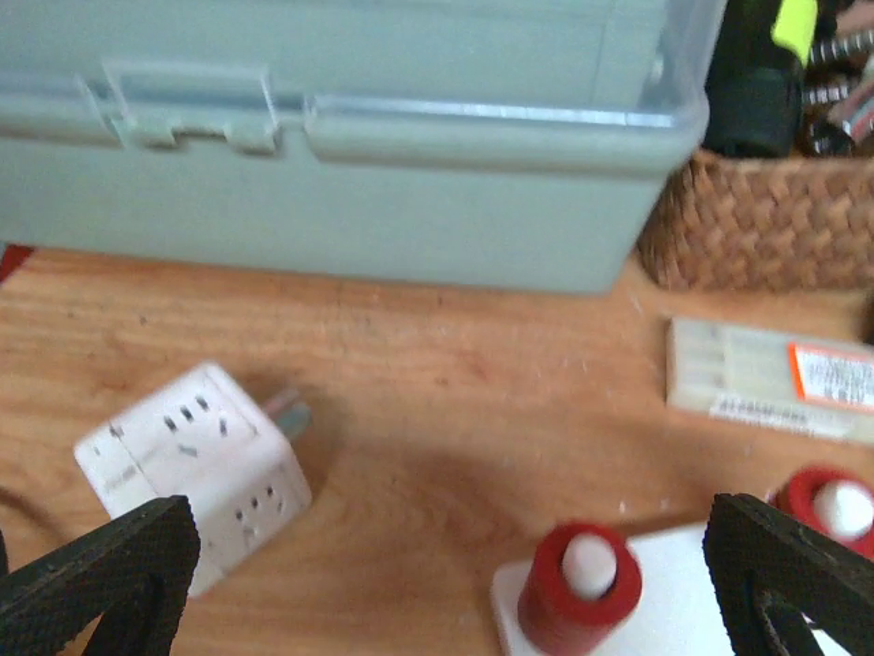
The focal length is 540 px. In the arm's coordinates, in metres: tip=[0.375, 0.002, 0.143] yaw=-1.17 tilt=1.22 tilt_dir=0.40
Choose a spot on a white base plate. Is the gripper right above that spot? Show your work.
White base plate: at (675, 621)
Spot straight below the gripper: below the image
Error right in the image ≈ 0.079 m
Error up in the image ≈ 0.015 m
Image right, in the arm's axes = (cos(yaw), sin(yaw)) = (cos(-1.17), sin(-1.17)) = (0.390, -0.921)
Image up, in the arm's axes = (-sin(yaw), cos(yaw)) = (0.921, 0.390)
Move = error right * image right + error up * image up = 0.079 * (0.390, -0.921) + 0.015 * (0.921, 0.390) = (0.045, -0.067) m
New position = tip + move = (0.375, 0.002) + (0.045, -0.067) = (0.420, -0.065) m
Distance to move = sqrt(0.045^2 + (-0.067)^2) = 0.081 m
Lined up (within 0.02 m)? 0.081 >= 0.02, so no
